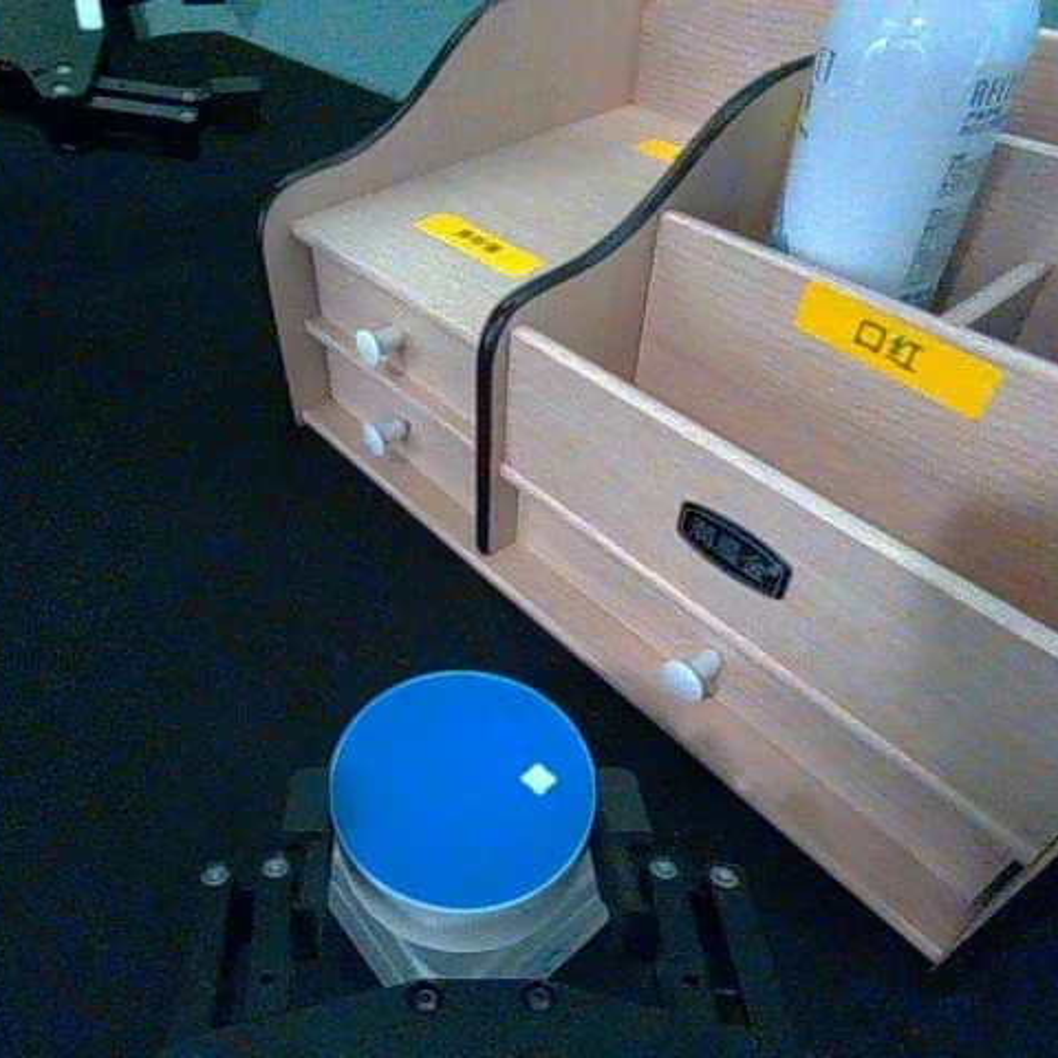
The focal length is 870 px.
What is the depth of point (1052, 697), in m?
0.150
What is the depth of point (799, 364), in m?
0.228
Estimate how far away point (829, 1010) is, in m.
0.192
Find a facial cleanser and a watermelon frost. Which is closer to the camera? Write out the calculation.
Facial cleanser: pixel (891, 133), depth ≈ 19.6 cm
Watermelon frost: pixel (463, 794), depth ≈ 15.3 cm
Comparison: 15.3 < 19.6
Answer: watermelon frost
